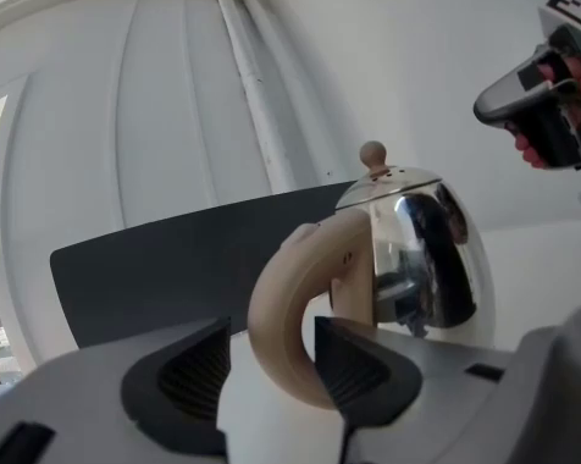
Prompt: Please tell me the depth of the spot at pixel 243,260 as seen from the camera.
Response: 31.1 centimetres.

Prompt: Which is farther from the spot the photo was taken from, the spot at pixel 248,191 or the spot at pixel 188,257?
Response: The spot at pixel 248,191.

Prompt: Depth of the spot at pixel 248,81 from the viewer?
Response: 57.5 centimetres.

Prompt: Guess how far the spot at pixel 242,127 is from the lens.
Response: 64.9 centimetres.

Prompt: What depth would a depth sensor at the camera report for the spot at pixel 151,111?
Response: 47.3 centimetres.

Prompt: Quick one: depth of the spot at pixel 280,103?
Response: 73.5 centimetres.

